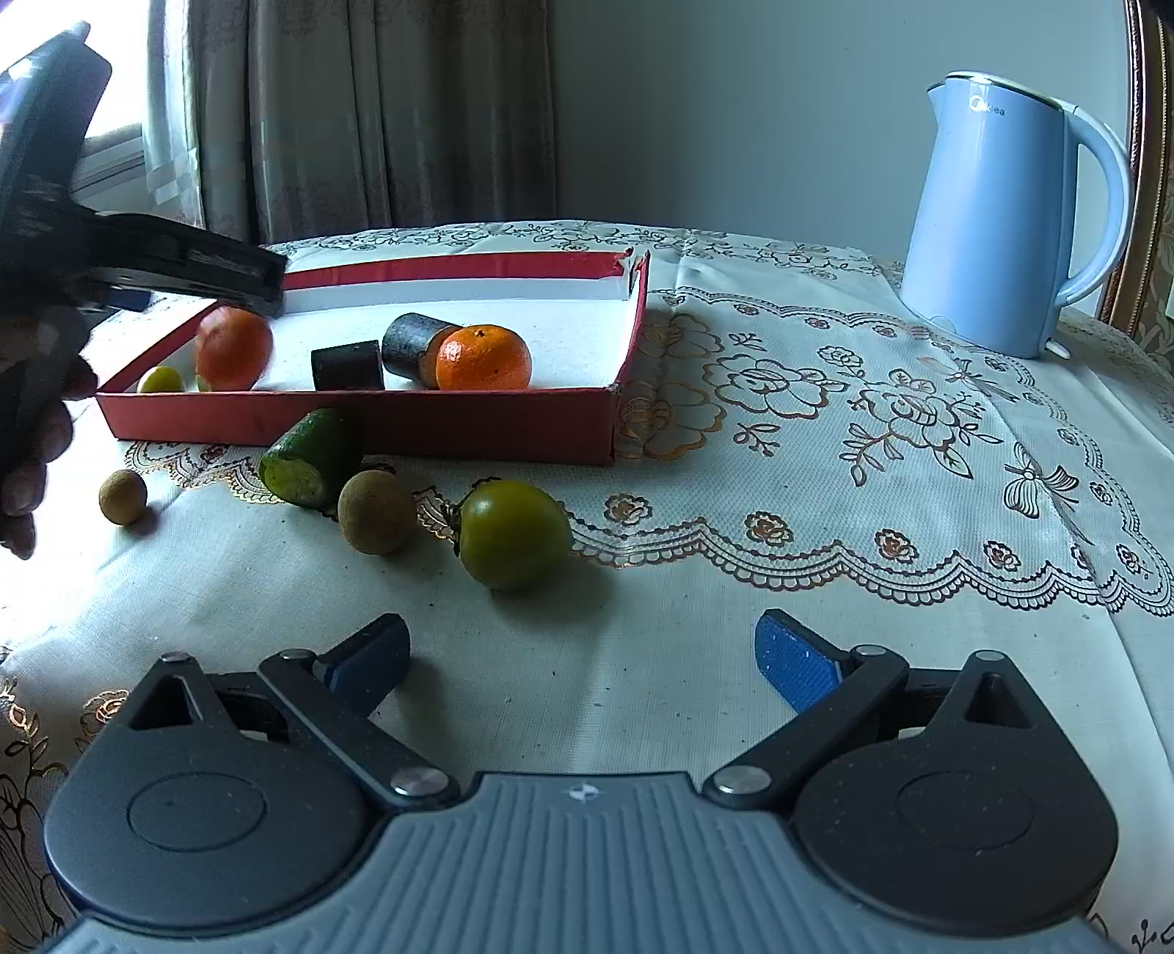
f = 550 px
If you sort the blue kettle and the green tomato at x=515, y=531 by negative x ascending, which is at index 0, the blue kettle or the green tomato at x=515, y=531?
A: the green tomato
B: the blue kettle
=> B
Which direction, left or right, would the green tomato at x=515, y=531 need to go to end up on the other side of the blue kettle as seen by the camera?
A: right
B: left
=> A
